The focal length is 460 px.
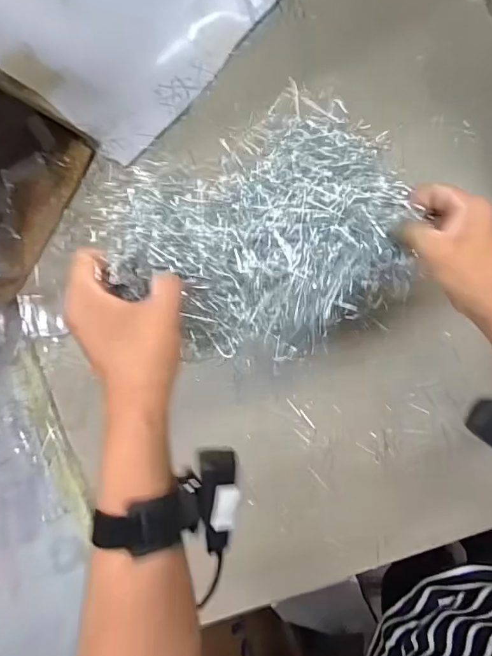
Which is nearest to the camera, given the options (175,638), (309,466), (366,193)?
(175,638)

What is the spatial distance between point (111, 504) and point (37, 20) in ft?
1.848

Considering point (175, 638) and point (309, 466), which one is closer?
point (175, 638)

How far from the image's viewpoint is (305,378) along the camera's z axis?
568 millimetres

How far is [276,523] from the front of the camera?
606 mm

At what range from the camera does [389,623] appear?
1.478 ft

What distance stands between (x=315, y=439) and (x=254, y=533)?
15.6 centimetres

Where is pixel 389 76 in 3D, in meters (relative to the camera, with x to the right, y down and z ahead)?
(0.186, -0.316, 0.549)

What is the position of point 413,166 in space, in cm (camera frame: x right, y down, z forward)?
(21.8, -20.6, 55.2)

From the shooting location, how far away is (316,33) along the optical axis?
22.33 inches

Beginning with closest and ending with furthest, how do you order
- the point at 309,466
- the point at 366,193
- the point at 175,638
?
the point at 175,638, the point at 366,193, the point at 309,466

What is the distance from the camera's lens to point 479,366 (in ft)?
1.592

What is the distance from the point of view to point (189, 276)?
361mm

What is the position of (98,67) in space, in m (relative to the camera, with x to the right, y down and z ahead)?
(-0.170, -0.327, 0.620)

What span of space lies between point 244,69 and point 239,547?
24.33 inches

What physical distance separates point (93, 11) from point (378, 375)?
545mm

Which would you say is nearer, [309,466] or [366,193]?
[366,193]

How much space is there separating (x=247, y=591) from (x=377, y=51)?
0.704m

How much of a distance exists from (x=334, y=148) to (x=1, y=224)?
0.499 metres

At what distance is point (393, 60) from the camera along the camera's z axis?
54.2cm

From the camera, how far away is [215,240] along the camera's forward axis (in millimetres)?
353

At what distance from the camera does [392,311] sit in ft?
1.737
